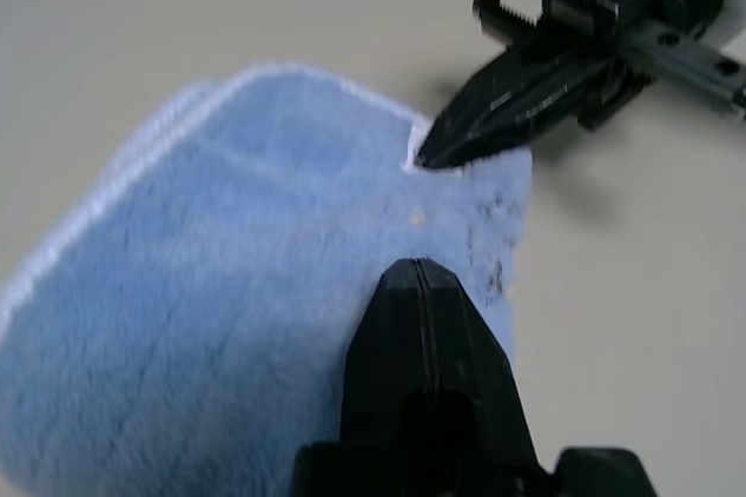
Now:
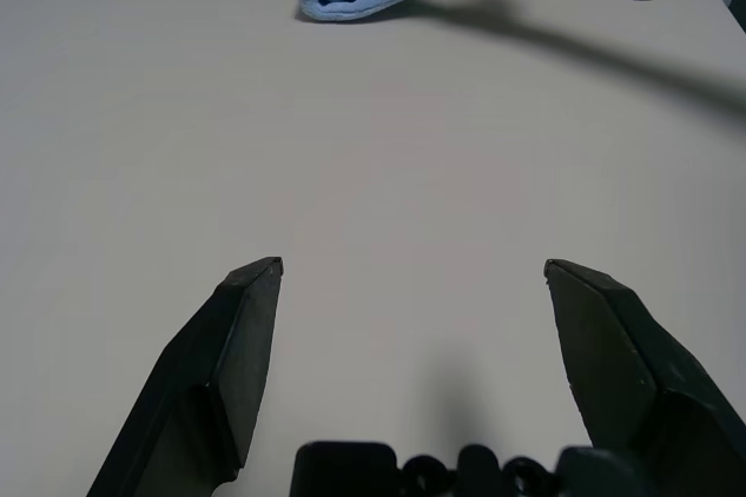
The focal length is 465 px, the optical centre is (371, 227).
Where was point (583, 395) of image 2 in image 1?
on the gripper
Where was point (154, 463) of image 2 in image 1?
on the gripper
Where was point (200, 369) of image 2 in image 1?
on the gripper
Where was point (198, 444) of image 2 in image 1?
on the gripper
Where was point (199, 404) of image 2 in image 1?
on the gripper
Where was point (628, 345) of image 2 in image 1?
on the gripper
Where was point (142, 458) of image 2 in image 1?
on the gripper
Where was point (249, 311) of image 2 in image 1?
on the gripper
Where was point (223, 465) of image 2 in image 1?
on the gripper
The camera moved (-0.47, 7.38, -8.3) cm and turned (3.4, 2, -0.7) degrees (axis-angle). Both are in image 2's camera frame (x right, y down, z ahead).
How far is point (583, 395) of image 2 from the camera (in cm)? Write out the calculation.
In image 1: it moves with the camera, so can't triangulate
Estimated depth ≈ 9.6 cm
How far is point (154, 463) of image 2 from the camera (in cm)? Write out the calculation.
In image 1: it moves with the camera, so can't triangulate
Estimated depth ≈ 6.3 cm
